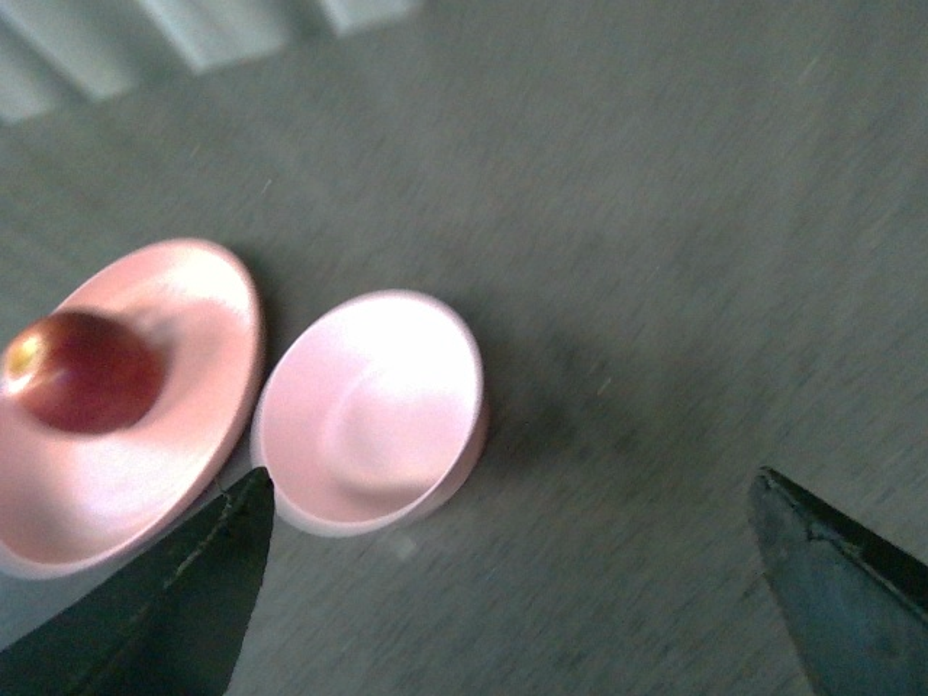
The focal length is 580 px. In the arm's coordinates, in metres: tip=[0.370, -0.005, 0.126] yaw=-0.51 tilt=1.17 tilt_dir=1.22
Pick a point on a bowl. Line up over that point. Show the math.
Bowl: at (369, 434)
Spot straight below the gripper: (629, 646)
Gap right in the picture ≈ -0.126 m
Gap up in the picture ≈ 0.112 m
Picture right, in the arm's axes = (cos(yaw), sin(yaw)) = (cos(-0.51), sin(-0.51)) = (0.873, -0.488)
Picture up, in the arm's axes = (-sin(yaw), cos(yaw)) = (0.488, 0.873)
Move = gap right * picture right + gap up * picture up = -0.126 * (0.873, -0.488) + 0.112 * (0.488, 0.873) = (-0.055, 0.159) m
Target = tip + move = (0.370, -0.005) + (-0.055, 0.159) = (0.315, 0.154) m
Distance to move = sqrt((-0.055)^2 + 0.159^2) = 0.168 m
Lined up before moving (within 0.02 m)? 0.168 >= 0.02, so no
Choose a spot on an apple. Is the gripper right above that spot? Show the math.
Apple: at (79, 369)
Spot straight below the gripper: (629, 646)
Gap right in the picture ≈ -0.302 m
Gap up in the picture ≈ 0.157 m
Picture right, in the arm's axes = (cos(yaw), sin(yaw)) = (cos(-0.51), sin(-0.51)) = (0.873, -0.488)
Picture up, in the arm's axes = (-sin(yaw), cos(yaw)) = (0.488, 0.873)
Move = gap right * picture right + gap up * picture up = -0.302 * (0.873, -0.488) + 0.157 * (0.488, 0.873) = (-0.187, 0.284) m
Target = tip + move = (0.370, -0.005) + (-0.187, 0.284) = (0.183, 0.279) m
Distance to move = sqrt((-0.187)^2 + 0.284^2) = 0.340 m
Lined up (within 0.02 m)? 0.340 >= 0.02, so no
